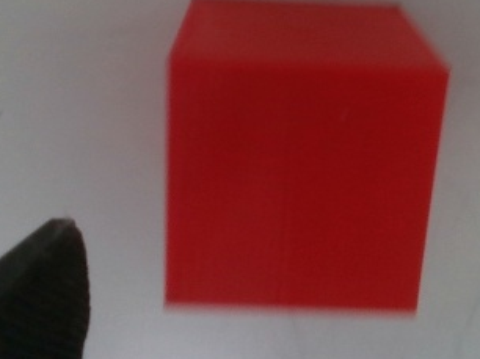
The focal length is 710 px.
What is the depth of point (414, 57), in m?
0.137
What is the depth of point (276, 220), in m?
0.137
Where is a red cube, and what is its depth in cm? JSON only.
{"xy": [301, 171], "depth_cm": 13.4}
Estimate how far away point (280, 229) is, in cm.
13.8
